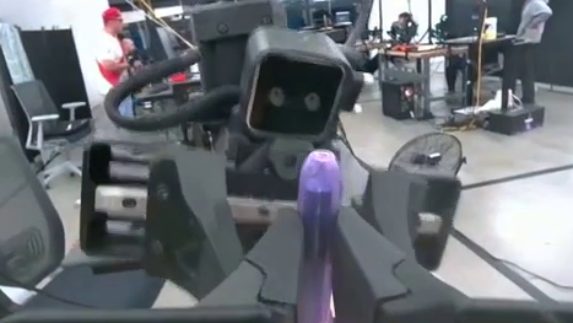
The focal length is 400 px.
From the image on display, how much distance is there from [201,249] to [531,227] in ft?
9.849

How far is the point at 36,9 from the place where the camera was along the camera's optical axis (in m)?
4.619

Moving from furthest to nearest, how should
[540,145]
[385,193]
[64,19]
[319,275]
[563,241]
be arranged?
[64,19], [540,145], [563,241], [385,193], [319,275]

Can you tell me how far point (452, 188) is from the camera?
21.1 cm

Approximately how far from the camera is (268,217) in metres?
0.192

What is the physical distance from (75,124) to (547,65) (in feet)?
20.157

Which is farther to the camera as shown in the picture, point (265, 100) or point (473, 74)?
point (473, 74)

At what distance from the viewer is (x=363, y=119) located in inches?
229.52

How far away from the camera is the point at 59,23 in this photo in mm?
4749

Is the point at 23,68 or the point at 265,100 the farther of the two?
the point at 23,68

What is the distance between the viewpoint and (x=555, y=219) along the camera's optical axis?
2.696 meters

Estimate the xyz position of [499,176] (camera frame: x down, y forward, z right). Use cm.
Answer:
(12.6, 345.0, 182.9)

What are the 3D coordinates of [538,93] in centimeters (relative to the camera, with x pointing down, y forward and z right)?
(-100.7, 599.6, 375.2)

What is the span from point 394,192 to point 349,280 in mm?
113

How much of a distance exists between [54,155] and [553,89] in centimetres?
690.0

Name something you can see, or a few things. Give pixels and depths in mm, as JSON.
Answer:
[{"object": "purple marker", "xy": [317, 186], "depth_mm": 99}]

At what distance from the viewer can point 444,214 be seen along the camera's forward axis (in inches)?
8.43

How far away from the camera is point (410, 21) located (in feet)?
17.685
